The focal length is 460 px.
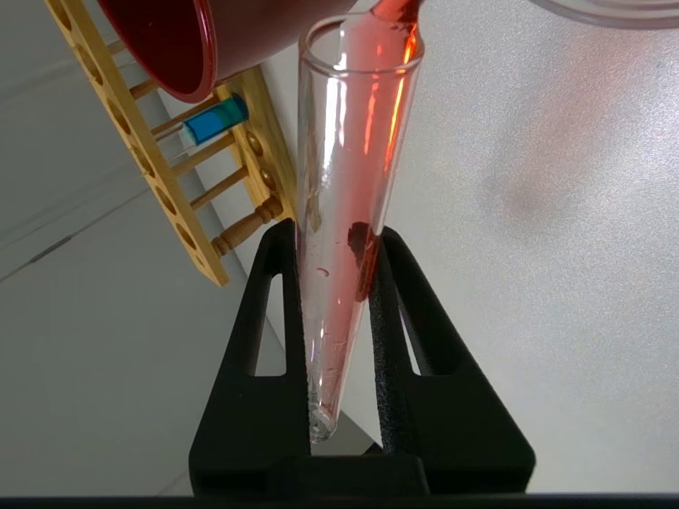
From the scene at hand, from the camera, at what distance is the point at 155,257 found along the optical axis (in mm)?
537

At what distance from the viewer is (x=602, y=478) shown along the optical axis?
10.62 inches

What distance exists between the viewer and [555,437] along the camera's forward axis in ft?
0.927

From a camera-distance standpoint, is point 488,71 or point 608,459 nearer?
point 488,71

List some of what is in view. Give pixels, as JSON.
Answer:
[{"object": "clear tube", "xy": [351, 211]}]

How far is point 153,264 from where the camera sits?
0.538 metres

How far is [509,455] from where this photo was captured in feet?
0.229

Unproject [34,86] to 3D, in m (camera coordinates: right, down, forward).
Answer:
(-0.281, -0.155, 0.389)

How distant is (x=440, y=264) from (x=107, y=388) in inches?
19.07

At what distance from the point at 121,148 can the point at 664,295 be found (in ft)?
1.536

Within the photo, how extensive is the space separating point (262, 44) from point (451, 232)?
0.146 metres

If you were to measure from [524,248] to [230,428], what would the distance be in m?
0.172

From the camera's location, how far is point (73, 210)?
1.493 ft

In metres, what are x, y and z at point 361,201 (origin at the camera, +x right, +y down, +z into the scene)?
(0.005, -0.012, 0.101)

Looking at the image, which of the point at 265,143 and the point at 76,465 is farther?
the point at 76,465

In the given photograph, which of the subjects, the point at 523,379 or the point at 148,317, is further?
the point at 148,317

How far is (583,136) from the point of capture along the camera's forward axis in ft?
0.521

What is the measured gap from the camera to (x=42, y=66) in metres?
0.386
